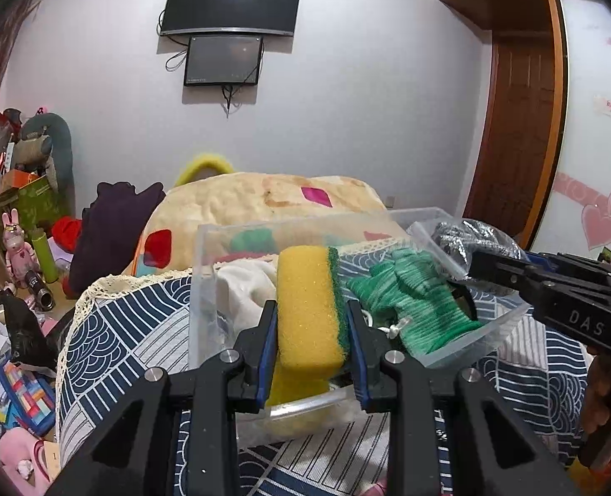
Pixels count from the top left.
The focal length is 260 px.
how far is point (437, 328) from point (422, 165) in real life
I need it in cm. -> roughly 195.6 centimetres
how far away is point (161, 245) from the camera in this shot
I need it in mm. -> roughly 505 millimetres
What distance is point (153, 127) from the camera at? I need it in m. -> roughly 1.126 metres
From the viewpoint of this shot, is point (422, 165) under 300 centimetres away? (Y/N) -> Y
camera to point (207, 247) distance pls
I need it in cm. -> roughly 19.4 centimetres
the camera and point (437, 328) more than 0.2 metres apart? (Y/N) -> N
